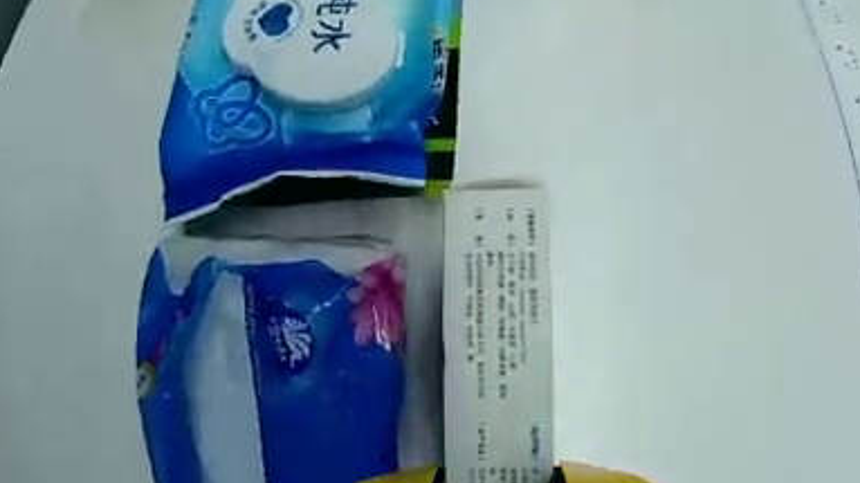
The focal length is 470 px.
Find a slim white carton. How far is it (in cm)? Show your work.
Location: (499, 405)
Edges: (443, 398), (553, 397)
Apparent size = sqrt((553 - 443)^2 + (398 - 397)^2) = 110 px
Real size: about 2.8 cm
Distance = focal length * real size / apparent size = 470 * 2.8 / 110 = 12.0 cm
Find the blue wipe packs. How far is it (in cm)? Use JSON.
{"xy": [317, 23], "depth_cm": 15.2}
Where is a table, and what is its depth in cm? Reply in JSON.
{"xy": [721, 225], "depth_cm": 20.0}
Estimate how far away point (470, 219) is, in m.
0.125
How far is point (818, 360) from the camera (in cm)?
19.5
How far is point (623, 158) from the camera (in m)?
0.199
